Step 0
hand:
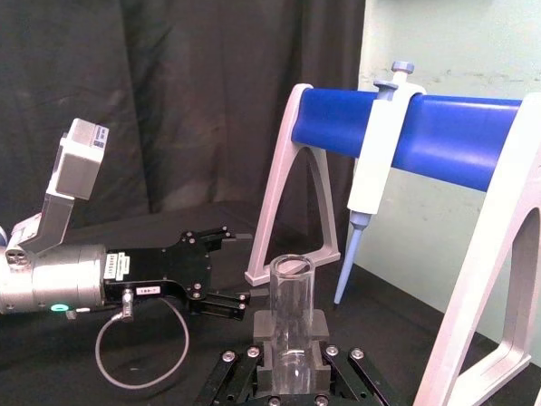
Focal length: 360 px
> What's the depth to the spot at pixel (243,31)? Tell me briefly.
Somewhere near 72.8 centimetres.
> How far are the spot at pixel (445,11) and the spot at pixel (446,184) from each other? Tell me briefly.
Looks like 33.1 centimetres.
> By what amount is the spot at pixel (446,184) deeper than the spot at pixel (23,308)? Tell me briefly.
The spot at pixel (446,184) sits 45.3 centimetres further back.
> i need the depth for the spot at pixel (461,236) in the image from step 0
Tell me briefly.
Close to 73.8 centimetres.
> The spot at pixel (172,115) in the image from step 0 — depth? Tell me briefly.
I'd say 72.4 centimetres.
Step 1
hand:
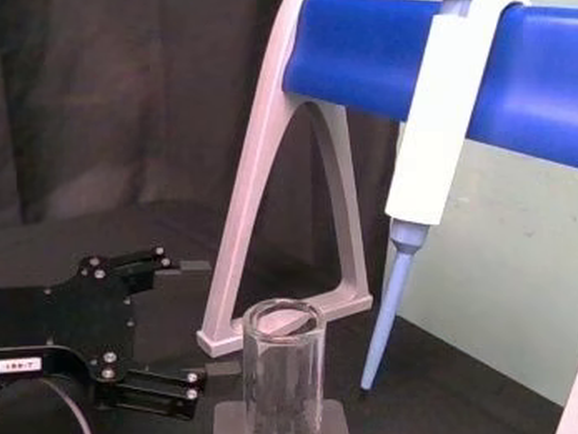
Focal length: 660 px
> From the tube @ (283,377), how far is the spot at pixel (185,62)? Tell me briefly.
About 70.0 centimetres.
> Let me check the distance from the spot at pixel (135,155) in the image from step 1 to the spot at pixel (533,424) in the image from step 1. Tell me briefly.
Straight line: 54.8 centimetres.
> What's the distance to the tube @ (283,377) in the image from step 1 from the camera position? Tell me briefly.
Around 13.5 centimetres.
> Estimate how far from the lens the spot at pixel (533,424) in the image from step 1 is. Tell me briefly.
Somewhere near 45.8 centimetres.
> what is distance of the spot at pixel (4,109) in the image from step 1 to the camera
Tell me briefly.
Around 68.3 centimetres.
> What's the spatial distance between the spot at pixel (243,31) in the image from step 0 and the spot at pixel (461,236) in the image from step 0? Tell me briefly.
The distance is about 61.4 centimetres.
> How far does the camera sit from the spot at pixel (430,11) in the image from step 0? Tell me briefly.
Looks like 69.7 centimetres.
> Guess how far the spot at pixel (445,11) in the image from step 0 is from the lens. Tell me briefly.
The camera is 67.6 centimetres from the spot at pixel (445,11) in the image from step 0.
